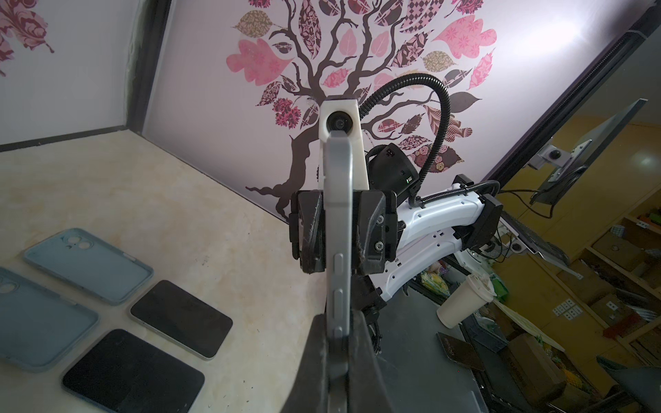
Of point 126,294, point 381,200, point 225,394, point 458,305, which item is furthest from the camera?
point 458,305

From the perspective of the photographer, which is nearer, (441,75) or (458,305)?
(441,75)

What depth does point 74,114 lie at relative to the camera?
1.877ft

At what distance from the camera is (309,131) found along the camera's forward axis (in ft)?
2.369

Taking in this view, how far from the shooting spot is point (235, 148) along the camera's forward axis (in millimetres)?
756

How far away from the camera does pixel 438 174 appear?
74.1 cm

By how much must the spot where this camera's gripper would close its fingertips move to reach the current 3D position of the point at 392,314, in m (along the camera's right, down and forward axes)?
(0.181, 0.284, 0.614)

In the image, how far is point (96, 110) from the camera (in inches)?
24.36

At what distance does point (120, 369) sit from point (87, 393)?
32 mm

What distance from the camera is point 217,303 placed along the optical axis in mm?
444

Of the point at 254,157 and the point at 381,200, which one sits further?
the point at 254,157

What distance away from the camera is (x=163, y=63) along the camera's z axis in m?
0.680

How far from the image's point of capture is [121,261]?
1.330 ft

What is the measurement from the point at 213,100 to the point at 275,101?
19.3 cm

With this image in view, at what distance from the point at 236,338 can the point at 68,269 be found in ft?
0.903

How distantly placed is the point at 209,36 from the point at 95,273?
1.987 ft

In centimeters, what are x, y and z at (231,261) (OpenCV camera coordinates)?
(-23.5, 13.8, 53.5)

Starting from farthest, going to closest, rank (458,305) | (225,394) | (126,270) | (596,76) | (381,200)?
(458,305)
(596,76)
(126,270)
(225,394)
(381,200)

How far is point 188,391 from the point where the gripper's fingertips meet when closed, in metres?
0.368

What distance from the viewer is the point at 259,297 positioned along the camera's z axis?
0.505 m

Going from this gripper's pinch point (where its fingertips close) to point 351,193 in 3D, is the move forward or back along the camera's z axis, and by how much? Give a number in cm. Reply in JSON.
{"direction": "back", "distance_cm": 2.5}

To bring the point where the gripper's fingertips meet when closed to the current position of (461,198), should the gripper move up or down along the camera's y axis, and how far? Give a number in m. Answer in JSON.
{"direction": "up", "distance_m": 0.050}

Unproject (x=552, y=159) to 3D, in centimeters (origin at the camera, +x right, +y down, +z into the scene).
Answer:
(60.4, -9.9, 63.7)

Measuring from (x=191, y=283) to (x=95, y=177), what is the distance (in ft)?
1.069

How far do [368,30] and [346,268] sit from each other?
0.704m

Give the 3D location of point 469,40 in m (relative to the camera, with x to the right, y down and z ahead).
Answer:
(0.353, -0.383, 0.600)

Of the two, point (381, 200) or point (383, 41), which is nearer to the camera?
point (381, 200)
